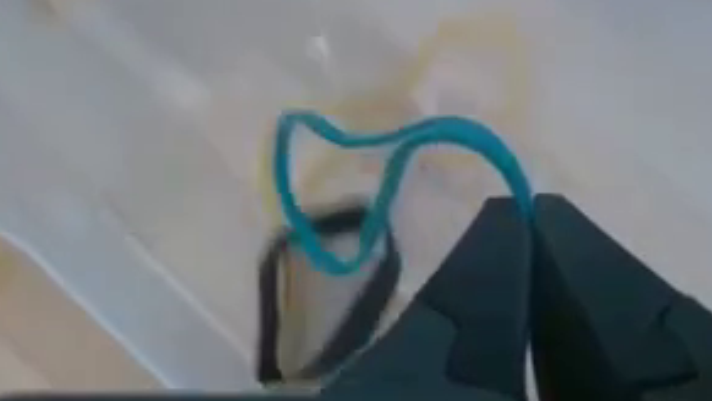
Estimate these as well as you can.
the camera and the surface at <708, 67> more than 7 inches apart? Answer yes or no. Yes.
Depth of the surface at <397, 25> from the viewer? Approx. 9.8 inches.
Given the surface at <703, 326> and the surface at <282, 355>, return the one closer to the camera. The surface at <703, 326>.
Using depth, how far is the surface at <708, 67> from the surface at <703, 326>? Approx. 7.4 inches.
Looking at this photo, what's the depth of the surface at <329, 172>? Approx. 9.5 inches.
